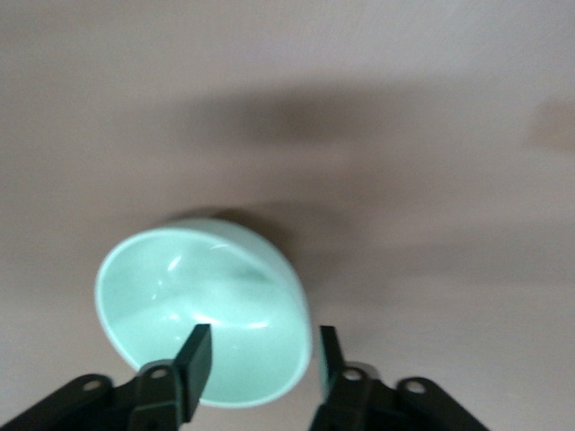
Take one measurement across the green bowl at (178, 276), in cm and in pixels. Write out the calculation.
Real span ~ 13.7 cm
Edges: (107, 256), (309, 358)
Apparent span = sqrt((309 - 107)**2 + (358 - 256)**2) = 226 px
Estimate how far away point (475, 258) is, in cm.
20.9
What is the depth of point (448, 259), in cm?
21.3
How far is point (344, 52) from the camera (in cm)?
17.6
